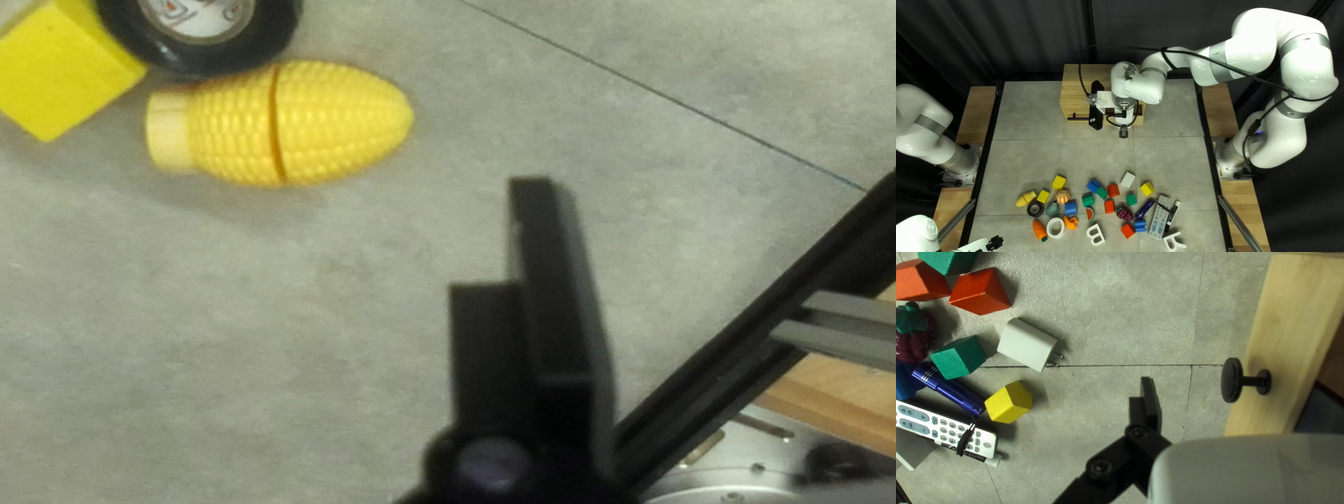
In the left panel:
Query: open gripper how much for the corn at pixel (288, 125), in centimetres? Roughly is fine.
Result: 4 cm
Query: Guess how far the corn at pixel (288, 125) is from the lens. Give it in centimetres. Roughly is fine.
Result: 37 cm
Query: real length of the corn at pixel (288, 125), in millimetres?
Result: 81 mm
